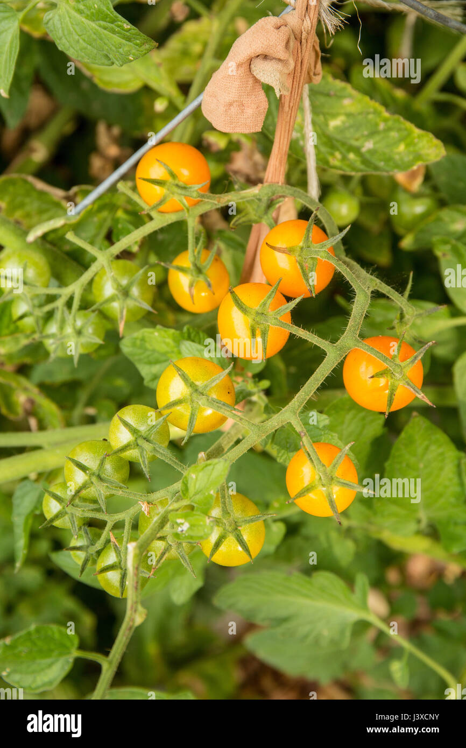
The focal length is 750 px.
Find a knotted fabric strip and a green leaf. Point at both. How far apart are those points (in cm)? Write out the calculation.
Knotted fabric strip: at (254, 70), depth: about 23.7 cm
Green leaf: at (297, 606), depth: about 32.7 cm
Difference in the image plane: about 19.8 cm
Depth difference = 32.7 - 23.7 = 9.0 cm
Distance = sqrt(difference in the image plane^2 + depth difference^2) = sqrt(19.8^2 + 9.0^2) = 21.7 cm
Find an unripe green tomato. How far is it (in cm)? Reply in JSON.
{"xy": [93, 462], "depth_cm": 24.3}
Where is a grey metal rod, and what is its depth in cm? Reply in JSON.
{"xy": [143, 149], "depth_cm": 27.4}
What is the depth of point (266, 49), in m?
0.23
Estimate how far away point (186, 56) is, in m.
0.36
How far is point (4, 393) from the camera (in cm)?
34.3
